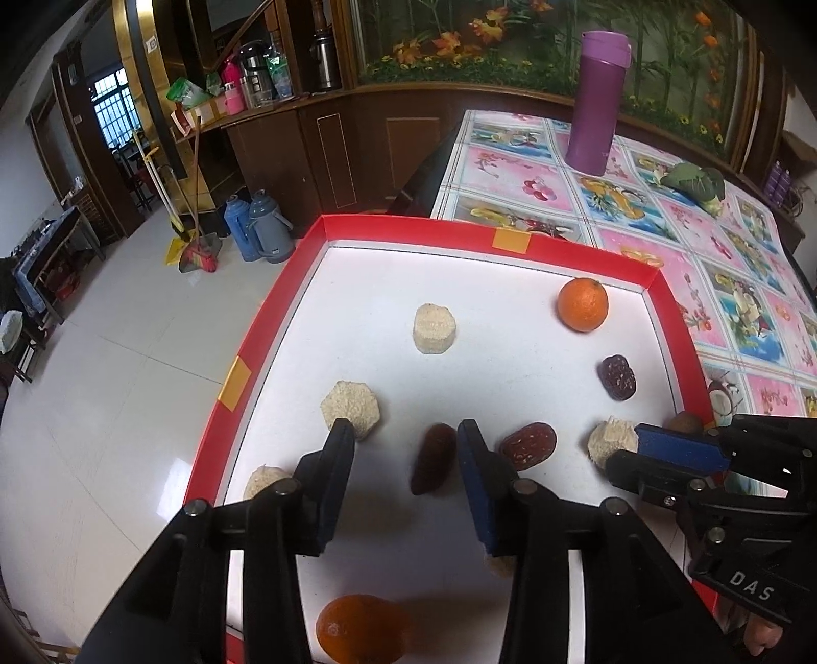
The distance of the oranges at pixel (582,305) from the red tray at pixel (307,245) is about 175 millimeters.
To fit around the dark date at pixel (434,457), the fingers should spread 17 millimeters.
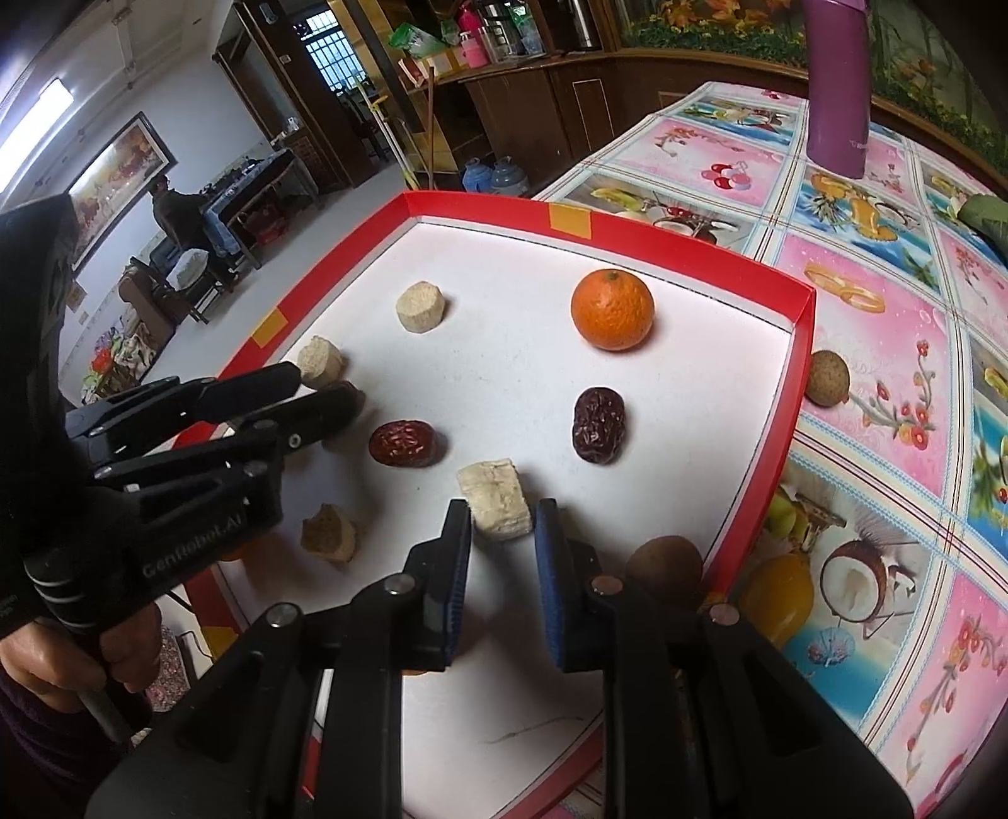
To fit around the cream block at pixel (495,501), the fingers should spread 17 millimeters.
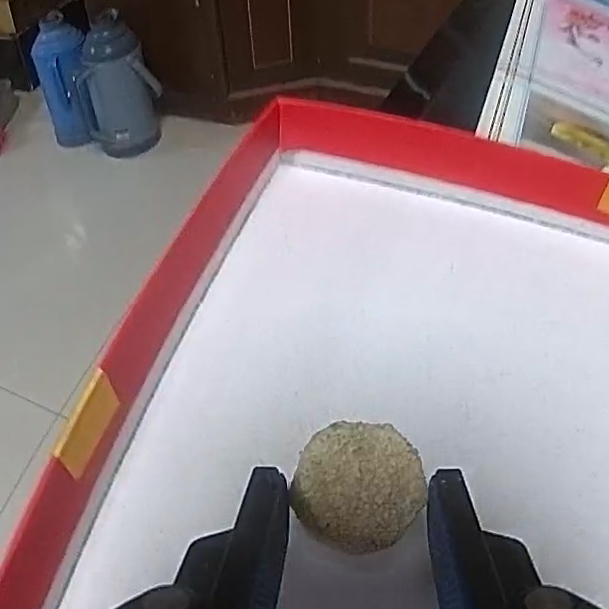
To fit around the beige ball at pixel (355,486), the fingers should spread 27 millimeters.
